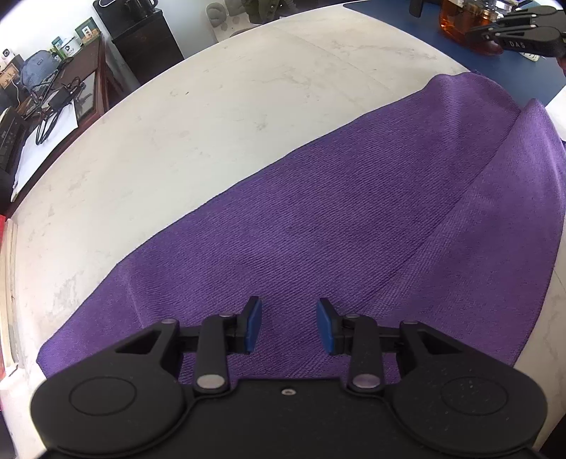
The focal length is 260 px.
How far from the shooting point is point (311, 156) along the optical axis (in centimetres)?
20.4

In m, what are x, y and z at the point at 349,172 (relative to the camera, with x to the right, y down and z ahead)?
(0.047, -0.053, 0.194)

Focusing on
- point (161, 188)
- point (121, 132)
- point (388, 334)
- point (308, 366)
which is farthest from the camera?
point (121, 132)

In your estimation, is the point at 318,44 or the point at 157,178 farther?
the point at 318,44

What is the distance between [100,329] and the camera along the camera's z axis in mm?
176

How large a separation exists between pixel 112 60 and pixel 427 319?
1.852 metres

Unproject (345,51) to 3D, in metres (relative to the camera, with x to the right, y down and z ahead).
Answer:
(0.072, -0.239, 0.262)

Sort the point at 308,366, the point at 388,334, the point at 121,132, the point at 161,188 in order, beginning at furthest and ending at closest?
the point at 121,132 > the point at 161,188 > the point at 308,366 > the point at 388,334

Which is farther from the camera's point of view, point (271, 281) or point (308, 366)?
point (271, 281)

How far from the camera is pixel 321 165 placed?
20.0cm

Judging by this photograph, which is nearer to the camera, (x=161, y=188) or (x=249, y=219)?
(x=249, y=219)

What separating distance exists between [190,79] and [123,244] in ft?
0.759

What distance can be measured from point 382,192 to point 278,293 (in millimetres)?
104

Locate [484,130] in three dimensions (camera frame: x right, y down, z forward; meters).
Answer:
(0.195, -0.111, 0.192)

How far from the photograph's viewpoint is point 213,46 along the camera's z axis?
31.6 centimetres

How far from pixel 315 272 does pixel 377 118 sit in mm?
151

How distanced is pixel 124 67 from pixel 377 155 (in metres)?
1.692

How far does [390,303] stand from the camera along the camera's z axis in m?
0.155

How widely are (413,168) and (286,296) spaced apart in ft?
0.453

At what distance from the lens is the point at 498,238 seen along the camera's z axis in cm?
15.5

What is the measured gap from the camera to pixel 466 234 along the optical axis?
6.36 inches

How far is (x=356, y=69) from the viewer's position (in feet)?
0.801

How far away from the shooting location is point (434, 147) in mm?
192
